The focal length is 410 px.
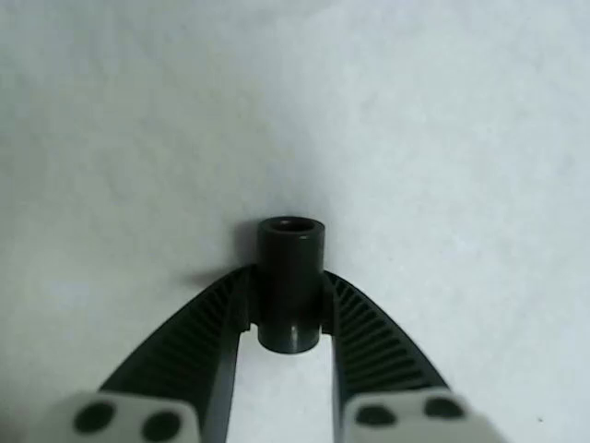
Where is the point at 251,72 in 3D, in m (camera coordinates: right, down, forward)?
(-0.016, -0.046, 0.129)

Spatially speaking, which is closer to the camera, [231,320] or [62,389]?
[231,320]

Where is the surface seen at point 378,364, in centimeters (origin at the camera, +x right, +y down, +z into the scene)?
(1.7, 3.2, 9.4)

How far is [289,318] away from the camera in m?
0.127

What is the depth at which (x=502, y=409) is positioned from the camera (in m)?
0.178

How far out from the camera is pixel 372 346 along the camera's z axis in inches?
3.91

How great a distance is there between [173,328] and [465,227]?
105 millimetres

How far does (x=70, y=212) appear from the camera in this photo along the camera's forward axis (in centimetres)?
14.1

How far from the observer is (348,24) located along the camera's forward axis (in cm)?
12.6

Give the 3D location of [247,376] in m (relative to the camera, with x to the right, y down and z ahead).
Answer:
(-0.022, 0.061, 0.166)

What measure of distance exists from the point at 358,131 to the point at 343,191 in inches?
0.82

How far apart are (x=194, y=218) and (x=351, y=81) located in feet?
0.226

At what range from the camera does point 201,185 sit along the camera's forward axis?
14.0 cm

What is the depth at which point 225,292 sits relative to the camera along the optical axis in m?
0.121

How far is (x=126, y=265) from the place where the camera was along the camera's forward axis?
14.8 cm

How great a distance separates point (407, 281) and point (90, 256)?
0.375 feet

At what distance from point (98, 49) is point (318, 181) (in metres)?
0.078

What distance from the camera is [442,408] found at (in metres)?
0.077
